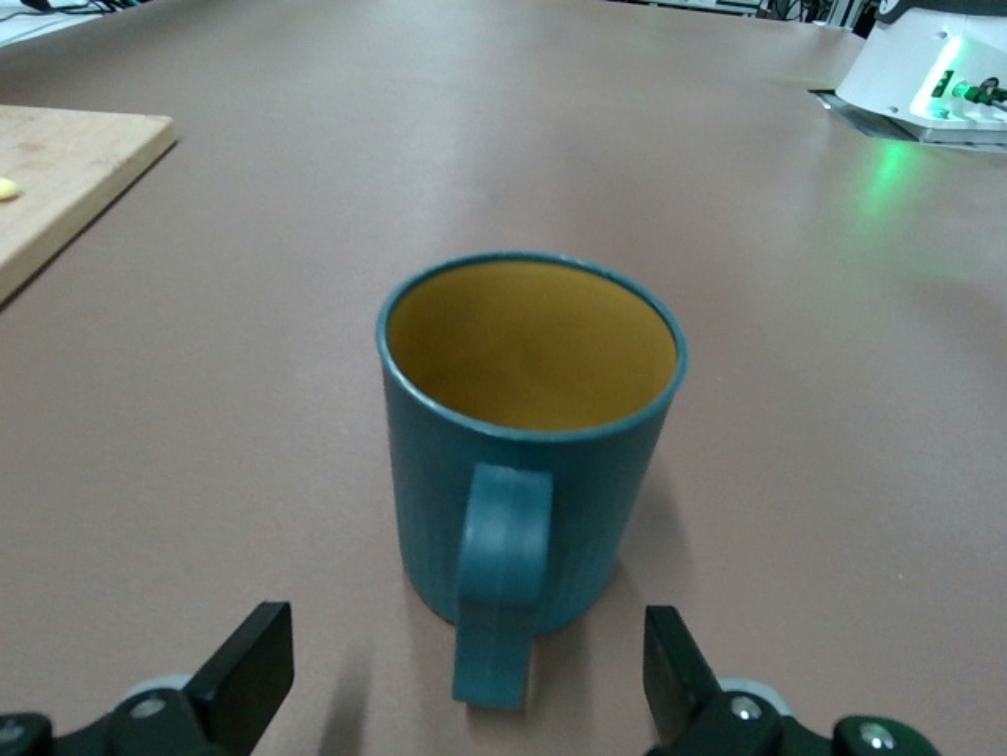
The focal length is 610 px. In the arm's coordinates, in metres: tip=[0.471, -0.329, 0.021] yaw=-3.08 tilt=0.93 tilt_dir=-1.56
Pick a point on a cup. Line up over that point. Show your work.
Cup: at (529, 441)
Going straight down, the gripper lands at: (470, 615)
Gap right in the picture ~ 0.011 m
Gap up in the picture ~ 0.008 m
Picture right, in the arm's axes = (cos(yaw), sin(yaw)) = (cos(-3.08), sin(-3.08)) = (-0.998, -0.062)
Picture up, in the arm's axes = (-sin(yaw), cos(yaw)) = (0.062, -0.998)
Move = gap right * picture right + gap up * picture up = 0.011 * (-0.998, -0.062) + 0.008 * (0.062, -0.998) = (-0.010, -0.009) m
Goal = tip + move = (0.471, -0.329) + (-0.010, -0.009) = (0.461, -0.338) m
Distance to move = sqrt((-0.010)**2 + (-0.009)**2) = 0.013 m
Lined up to begin with (within 0.02 m)? 0.013 < 0.02, so yes
